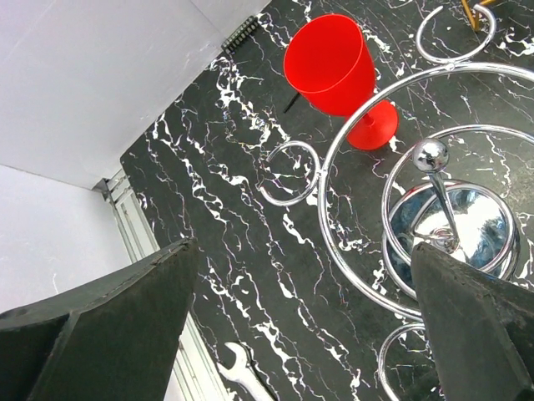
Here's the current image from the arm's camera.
<question>Euclidean distance, fingertips → the red goblet at pixel column 329, row 66? Use centimetres. Roughly is fine.</question>
<answer>30</answer>
